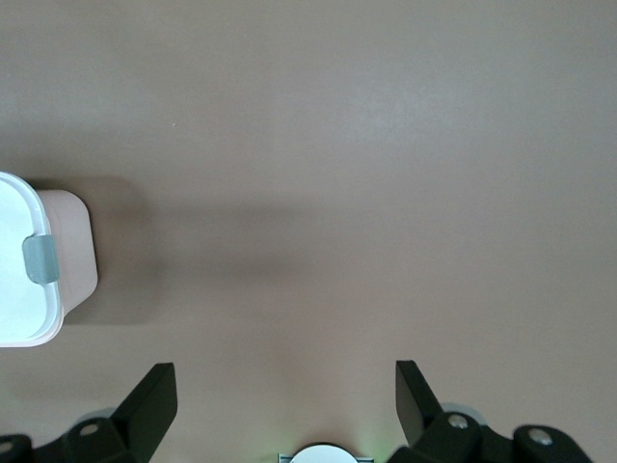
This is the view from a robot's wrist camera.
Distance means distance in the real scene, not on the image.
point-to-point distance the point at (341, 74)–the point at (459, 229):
31.0 centimeters
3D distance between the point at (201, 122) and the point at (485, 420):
73.2 centimeters
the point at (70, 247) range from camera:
56.6 centimeters
